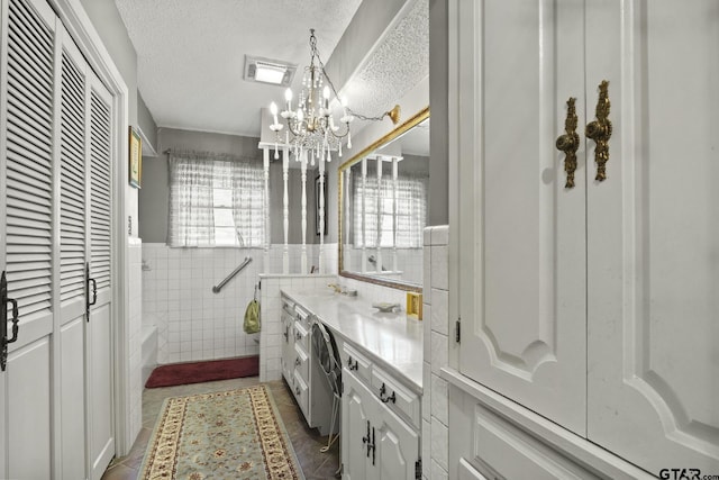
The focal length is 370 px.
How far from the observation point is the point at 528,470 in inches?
30.6

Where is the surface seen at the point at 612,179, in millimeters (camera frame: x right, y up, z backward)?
(425, 102, -624)

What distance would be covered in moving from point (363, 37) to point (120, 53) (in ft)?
4.82

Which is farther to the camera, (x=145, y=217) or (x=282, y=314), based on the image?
(x=145, y=217)

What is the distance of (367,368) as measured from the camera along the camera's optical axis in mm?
1542

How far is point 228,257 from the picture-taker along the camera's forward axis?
435 centimetres

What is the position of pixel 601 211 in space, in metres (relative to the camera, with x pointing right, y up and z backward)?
(0.42, 0.05, -0.64)

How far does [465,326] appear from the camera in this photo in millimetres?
995

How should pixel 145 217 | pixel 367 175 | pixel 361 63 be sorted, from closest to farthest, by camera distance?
1. pixel 361 63
2. pixel 367 175
3. pixel 145 217

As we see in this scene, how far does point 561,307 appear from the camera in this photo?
0.72m

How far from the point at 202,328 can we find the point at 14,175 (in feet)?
11.2

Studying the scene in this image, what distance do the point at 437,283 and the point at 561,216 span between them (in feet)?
1.55

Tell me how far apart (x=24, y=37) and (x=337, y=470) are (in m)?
2.33

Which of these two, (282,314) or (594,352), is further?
(282,314)

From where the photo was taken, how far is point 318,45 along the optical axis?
8.42 ft

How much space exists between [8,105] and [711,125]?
66.3 inches

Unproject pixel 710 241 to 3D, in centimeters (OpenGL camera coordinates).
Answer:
(48, 0, -51)

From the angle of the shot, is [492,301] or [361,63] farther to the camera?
[361,63]

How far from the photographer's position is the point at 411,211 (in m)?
2.41

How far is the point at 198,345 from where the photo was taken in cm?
425

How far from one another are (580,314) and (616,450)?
22cm

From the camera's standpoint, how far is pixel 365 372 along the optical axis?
1.56 meters

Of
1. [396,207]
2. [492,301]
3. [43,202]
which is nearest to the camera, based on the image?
[492,301]
